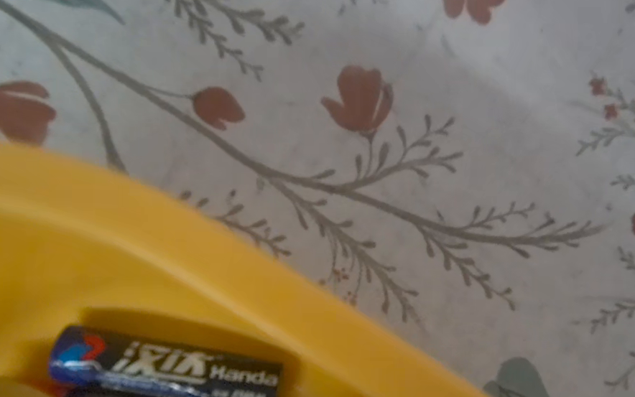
Q: is point column 202, row 138 closer than 5.3 cm to the camera
Answer yes or no.
A: no
Q: Give me the range from the camera to point column 584, row 23. Report lengths in centimeters.
A: approx. 12.2 cm
Q: What's the depth to point column 386, row 246 in centimeters?
A: approx. 11.2 cm
Q: What's the distance between point column 584, row 23 and point column 202, row 138 in centimeters?
A: approx. 10.1 cm
